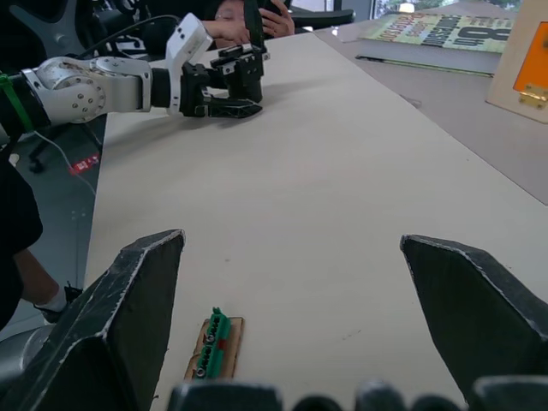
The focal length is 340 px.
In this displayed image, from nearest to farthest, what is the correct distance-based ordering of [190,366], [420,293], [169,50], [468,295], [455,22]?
[468,295], [420,293], [190,366], [169,50], [455,22]

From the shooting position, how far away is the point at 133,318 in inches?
2.56

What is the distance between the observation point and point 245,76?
424 mm

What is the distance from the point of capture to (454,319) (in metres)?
0.078

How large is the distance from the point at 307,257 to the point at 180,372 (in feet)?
0.385

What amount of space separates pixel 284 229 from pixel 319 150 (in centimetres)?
12.1

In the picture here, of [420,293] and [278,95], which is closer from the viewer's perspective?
[420,293]

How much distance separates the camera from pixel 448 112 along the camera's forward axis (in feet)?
1.356

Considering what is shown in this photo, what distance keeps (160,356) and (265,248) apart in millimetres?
192

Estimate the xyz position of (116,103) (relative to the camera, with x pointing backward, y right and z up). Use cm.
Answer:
(-38.9, -18.9, 11.9)

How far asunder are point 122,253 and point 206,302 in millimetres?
173

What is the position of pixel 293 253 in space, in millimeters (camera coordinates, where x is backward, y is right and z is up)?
(-263, 12, -37)

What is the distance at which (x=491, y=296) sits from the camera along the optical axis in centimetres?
6.6

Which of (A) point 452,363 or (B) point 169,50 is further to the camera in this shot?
(B) point 169,50

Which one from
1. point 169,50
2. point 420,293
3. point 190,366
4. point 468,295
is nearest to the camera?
point 468,295

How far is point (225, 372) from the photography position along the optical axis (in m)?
0.198

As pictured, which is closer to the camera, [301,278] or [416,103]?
[301,278]

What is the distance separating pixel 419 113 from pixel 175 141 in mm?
301

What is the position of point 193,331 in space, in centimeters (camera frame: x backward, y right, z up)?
(-22.0, -5.6, -8.3)

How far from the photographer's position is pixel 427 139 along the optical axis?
1.212ft

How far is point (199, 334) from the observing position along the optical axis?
0.217 meters

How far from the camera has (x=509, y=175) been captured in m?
0.318

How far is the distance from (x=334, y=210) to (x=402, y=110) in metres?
0.205
